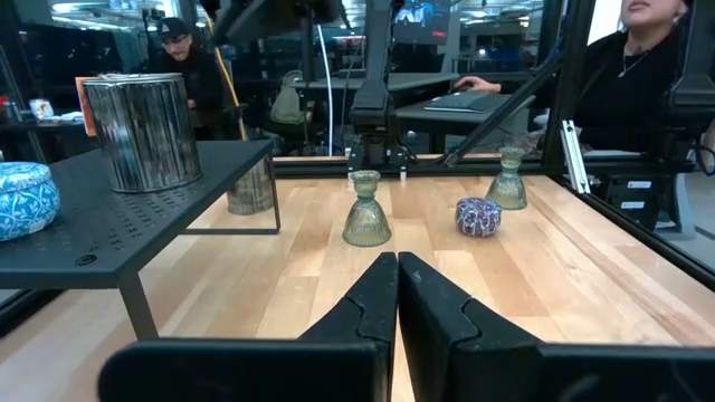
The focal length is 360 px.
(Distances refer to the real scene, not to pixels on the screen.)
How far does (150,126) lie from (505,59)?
2.680 m

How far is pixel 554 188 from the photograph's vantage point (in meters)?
0.691

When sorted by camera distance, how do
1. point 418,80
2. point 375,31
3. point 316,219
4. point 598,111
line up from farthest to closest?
point 418,80 > point 598,111 > point 375,31 > point 316,219

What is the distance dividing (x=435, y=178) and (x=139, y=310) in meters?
0.626

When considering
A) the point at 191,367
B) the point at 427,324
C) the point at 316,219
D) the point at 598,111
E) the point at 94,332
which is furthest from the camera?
the point at 598,111

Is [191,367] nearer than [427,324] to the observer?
Yes

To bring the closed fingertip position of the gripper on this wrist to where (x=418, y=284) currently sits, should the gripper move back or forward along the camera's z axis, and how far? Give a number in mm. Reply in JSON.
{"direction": "back", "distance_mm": 28}

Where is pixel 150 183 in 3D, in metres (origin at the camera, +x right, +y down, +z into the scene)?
(-0.181, -0.018, 0.309)

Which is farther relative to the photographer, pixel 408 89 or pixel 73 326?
pixel 408 89

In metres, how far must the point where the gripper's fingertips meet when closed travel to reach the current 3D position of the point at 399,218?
0.471

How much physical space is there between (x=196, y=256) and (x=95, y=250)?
27.9 centimetres

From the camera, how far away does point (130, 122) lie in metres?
0.284

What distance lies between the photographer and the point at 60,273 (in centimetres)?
19.3

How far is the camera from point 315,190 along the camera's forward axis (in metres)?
0.703

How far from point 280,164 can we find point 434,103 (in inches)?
27.78

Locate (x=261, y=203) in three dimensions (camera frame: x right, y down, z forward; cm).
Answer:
(-16.1, -0.1, 59.0)

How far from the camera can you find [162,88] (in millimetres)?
291

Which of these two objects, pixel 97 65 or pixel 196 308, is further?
pixel 97 65

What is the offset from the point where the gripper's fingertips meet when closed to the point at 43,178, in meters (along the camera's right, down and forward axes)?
(-0.222, -0.037, 0.129)

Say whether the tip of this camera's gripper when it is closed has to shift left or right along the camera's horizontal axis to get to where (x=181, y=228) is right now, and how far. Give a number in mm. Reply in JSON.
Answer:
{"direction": "left", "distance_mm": 141}

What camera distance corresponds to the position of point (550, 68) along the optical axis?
0.669m

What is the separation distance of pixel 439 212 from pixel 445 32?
2.149m

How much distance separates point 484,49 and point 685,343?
254.2 centimetres

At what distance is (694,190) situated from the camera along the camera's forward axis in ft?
2.840

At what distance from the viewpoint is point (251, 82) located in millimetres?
2430

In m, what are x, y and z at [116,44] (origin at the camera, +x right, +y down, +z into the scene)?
(-1.566, -1.030, 2.296)

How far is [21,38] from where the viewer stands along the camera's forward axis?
2.062m
